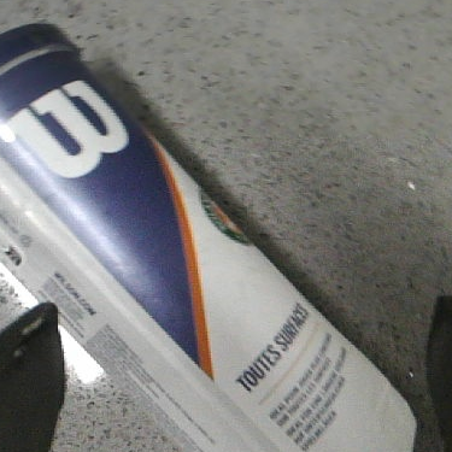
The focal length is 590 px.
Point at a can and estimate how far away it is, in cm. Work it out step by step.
Position in the image: (62, 185)
Edges: (93, 356), (230, 222)
Span in the image = sqrt((230 - 93)^2 + (356 - 222)^2) = 192 px
Actual span: about 6.7 cm
Distance = focal length * actual span / span in the image = 590 * 6.7 / 192 = 20.6 cm
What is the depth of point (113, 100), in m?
0.212
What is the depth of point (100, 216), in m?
0.192
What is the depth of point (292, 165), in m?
0.281
